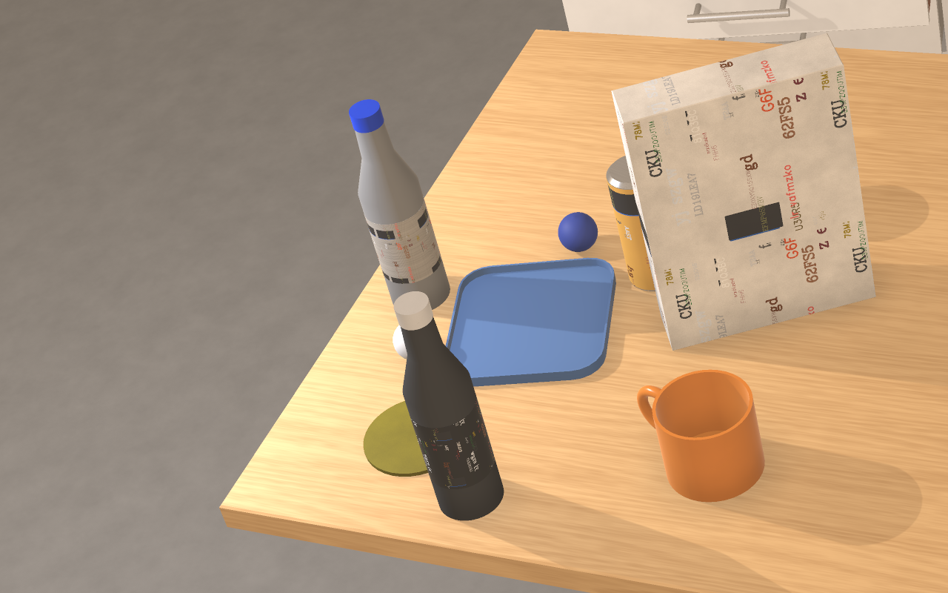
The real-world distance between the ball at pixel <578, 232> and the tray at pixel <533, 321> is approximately 0.11 m.
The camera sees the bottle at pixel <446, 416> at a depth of 1.90 m.
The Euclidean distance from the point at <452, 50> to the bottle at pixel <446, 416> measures 1.98 m.
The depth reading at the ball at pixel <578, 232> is 2.21 m.
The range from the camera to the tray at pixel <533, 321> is 2.16 m.
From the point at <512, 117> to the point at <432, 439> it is 0.61 m.
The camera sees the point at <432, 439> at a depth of 1.92 m.
